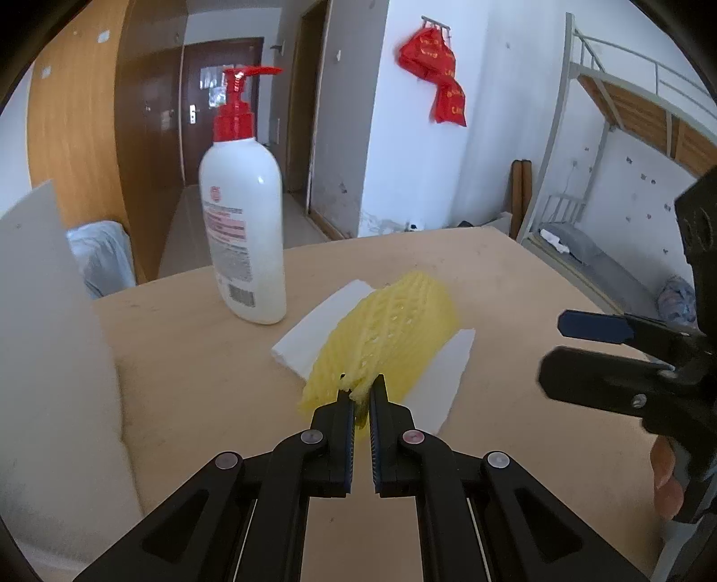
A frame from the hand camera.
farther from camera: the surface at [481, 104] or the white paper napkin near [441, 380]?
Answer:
the surface at [481, 104]
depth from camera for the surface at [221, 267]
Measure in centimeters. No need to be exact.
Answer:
19 cm
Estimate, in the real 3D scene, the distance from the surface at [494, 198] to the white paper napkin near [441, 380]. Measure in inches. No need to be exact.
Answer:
88 in
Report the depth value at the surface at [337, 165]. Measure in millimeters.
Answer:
1574 mm
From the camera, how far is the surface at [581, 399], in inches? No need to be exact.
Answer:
3 in
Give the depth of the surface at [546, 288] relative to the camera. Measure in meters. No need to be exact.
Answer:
0.33 m
